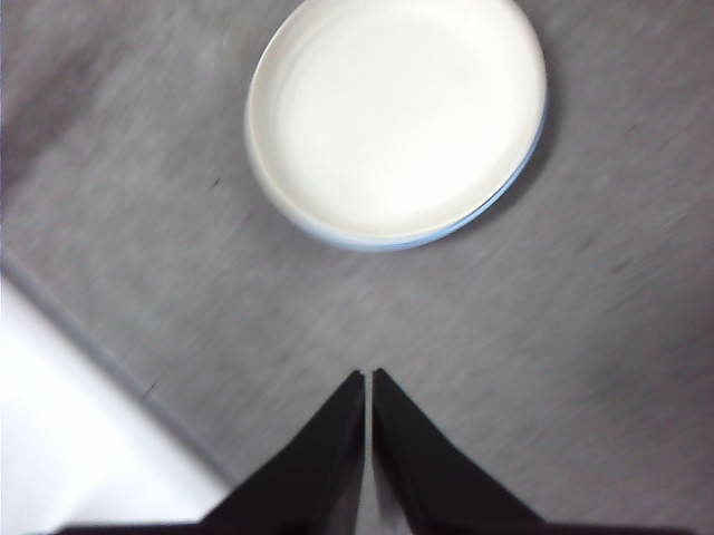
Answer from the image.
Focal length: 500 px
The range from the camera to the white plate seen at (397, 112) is 37 cm.
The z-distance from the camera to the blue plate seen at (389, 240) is 33 cm.
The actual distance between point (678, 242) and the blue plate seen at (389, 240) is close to 18 cm.
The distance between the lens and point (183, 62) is 44 cm.
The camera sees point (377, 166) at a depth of 36 cm.
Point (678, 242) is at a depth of 31 cm.
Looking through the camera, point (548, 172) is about 34 cm away.
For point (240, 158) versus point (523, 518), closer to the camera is point (523, 518).
